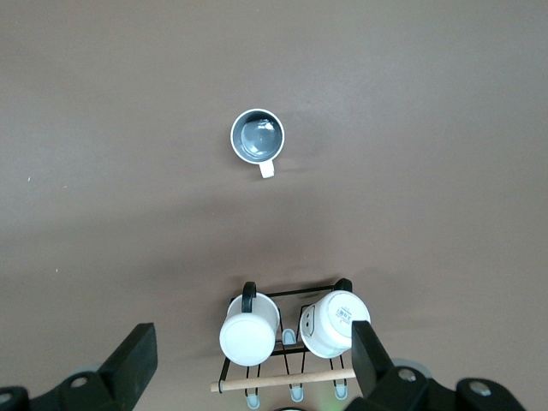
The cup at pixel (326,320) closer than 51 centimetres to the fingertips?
Yes.
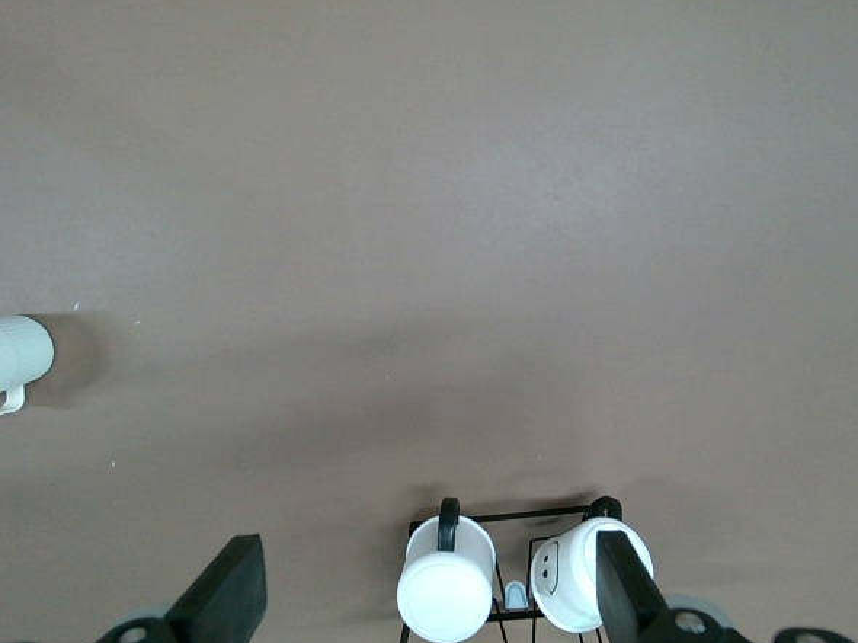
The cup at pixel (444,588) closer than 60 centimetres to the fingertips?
Yes.
